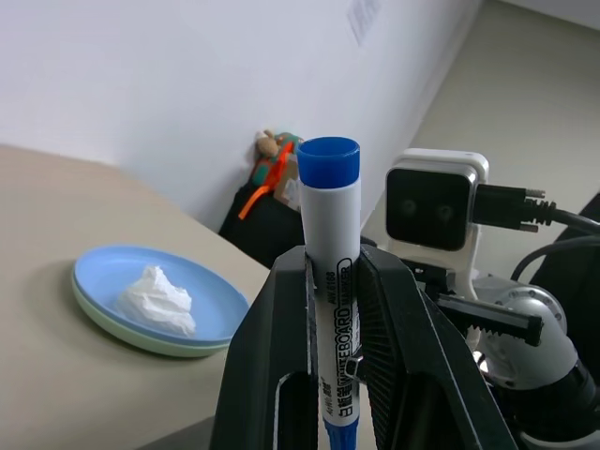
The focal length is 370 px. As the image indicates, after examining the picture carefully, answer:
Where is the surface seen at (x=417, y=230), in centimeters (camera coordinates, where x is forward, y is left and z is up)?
(18.6, -6.0, -0.2)

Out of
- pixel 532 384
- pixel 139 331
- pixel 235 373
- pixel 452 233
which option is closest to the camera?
pixel 235 373

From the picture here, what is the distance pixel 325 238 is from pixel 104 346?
289mm

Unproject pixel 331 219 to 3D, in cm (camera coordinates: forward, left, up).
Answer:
(8.7, -0.8, 0.2)

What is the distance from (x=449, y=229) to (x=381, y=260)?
0.333 feet

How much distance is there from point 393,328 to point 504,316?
118 mm

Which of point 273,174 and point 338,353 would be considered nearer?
point 338,353

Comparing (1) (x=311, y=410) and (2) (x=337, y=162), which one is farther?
(2) (x=337, y=162)

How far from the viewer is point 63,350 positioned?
0.280 metres

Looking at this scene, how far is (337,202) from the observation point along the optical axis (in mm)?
85

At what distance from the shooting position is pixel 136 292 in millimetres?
339

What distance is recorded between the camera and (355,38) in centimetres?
128.8

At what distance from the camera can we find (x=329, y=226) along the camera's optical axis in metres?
0.088

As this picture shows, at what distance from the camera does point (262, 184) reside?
1229mm

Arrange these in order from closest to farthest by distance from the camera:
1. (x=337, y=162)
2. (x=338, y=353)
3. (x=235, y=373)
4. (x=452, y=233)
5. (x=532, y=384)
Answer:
1. (x=235, y=373)
2. (x=337, y=162)
3. (x=338, y=353)
4. (x=452, y=233)
5. (x=532, y=384)

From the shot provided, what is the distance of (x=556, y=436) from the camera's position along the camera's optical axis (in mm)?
243

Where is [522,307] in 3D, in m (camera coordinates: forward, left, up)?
(0.228, -0.139, -0.050)

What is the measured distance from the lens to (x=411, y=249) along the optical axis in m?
0.194

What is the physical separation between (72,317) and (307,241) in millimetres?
308

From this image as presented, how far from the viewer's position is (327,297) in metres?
0.097

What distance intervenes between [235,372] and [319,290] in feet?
0.130

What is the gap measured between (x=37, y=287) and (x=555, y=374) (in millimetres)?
414
